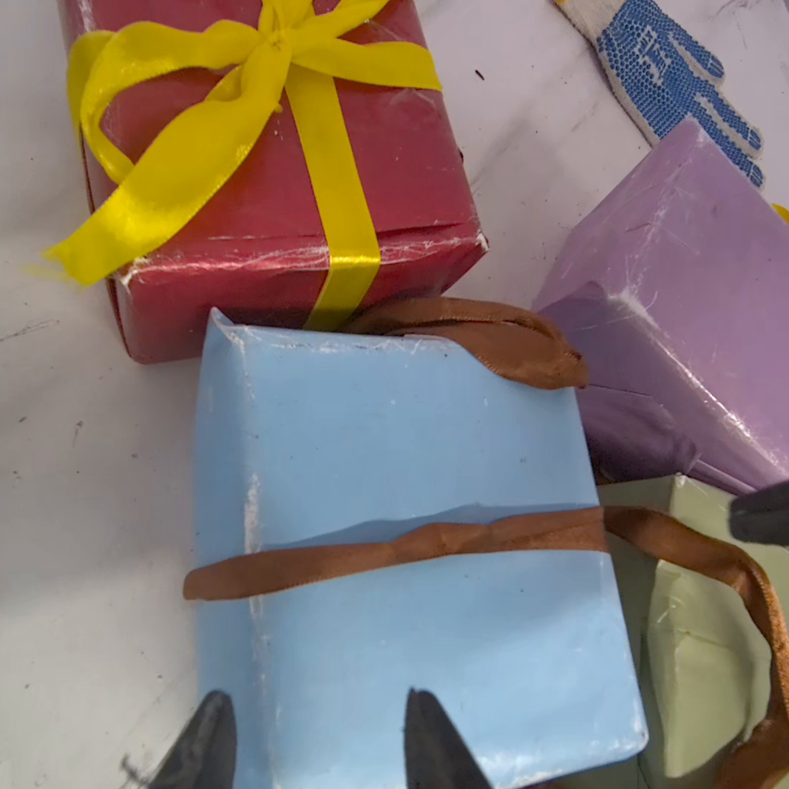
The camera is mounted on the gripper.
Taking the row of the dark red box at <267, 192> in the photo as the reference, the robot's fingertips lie below it.
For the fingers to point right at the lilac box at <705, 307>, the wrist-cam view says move up.
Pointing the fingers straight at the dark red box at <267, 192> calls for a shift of 0.020 m left and 0.081 m up.
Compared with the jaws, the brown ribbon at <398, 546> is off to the right.
